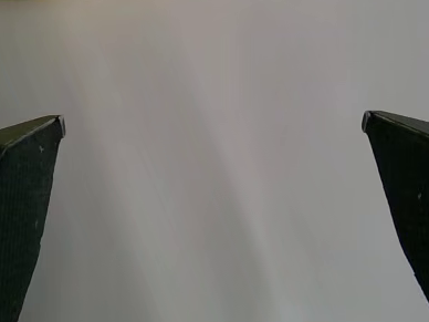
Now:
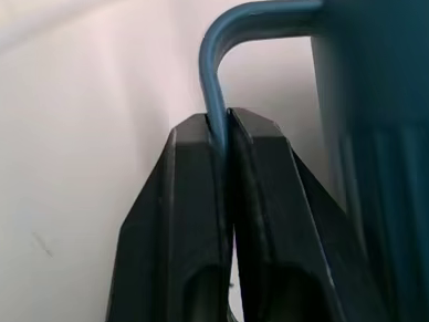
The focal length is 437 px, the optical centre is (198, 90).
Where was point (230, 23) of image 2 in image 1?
out of view
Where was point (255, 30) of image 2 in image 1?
out of view
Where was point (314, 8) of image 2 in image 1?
out of view
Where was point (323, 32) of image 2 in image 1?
out of view
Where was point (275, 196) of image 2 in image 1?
on the gripper
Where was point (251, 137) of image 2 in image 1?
on the gripper
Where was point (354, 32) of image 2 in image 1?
out of view
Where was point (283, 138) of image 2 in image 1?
on the gripper
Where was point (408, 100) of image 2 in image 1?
out of view
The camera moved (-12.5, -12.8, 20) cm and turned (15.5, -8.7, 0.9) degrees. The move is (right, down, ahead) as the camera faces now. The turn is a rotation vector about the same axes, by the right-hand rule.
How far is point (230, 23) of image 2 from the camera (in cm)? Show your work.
Match in image 1: out of view, so can't triangulate
Depth by eye ≈ 8.8 cm
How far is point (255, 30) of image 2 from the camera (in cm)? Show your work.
Match in image 1: out of view, so can't triangulate
Depth by eye ≈ 9.1 cm
